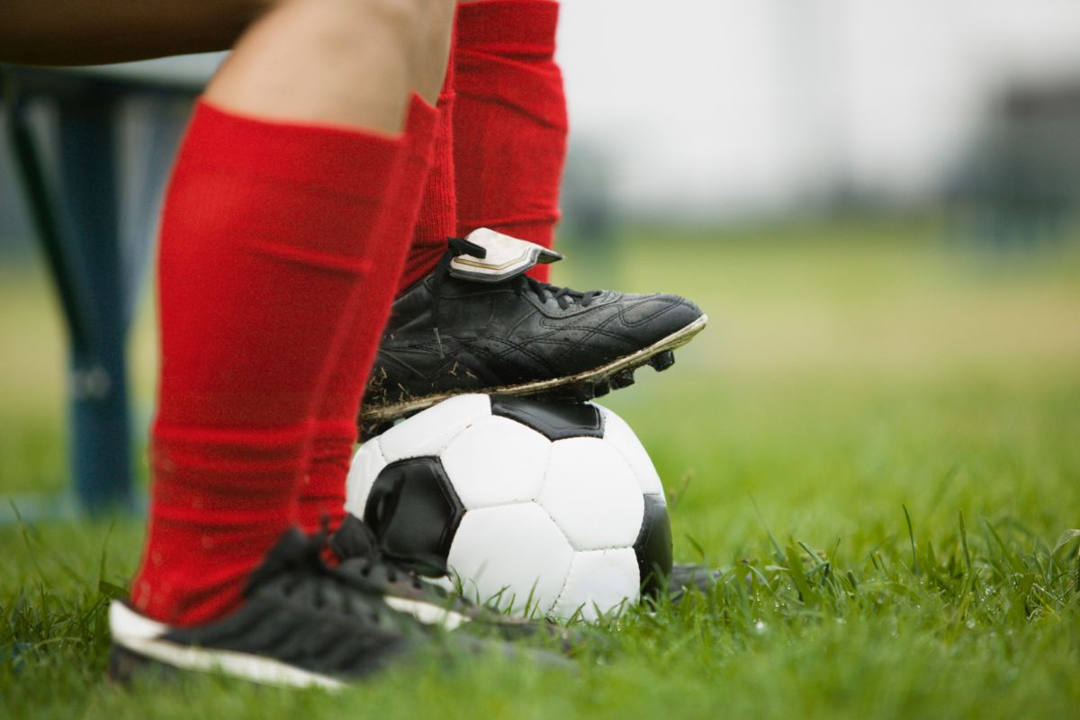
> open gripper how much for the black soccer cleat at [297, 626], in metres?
0.087 m.
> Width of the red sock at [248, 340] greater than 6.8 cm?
Yes.
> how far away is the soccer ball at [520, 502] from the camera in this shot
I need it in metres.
1.081 m.
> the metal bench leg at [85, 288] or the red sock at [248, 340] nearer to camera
The red sock.
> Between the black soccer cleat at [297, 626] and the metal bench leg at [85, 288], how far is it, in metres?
0.958 m.
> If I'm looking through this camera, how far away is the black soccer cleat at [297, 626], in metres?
0.894 m.
